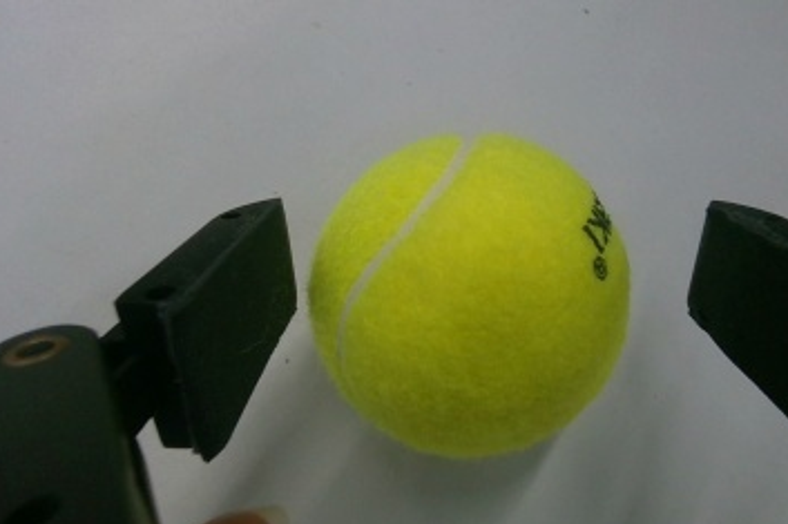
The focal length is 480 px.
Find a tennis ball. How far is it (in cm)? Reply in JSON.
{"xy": [469, 284], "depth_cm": 7.5}
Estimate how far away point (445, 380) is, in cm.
7.6
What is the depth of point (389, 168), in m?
0.09
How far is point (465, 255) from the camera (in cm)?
7.6
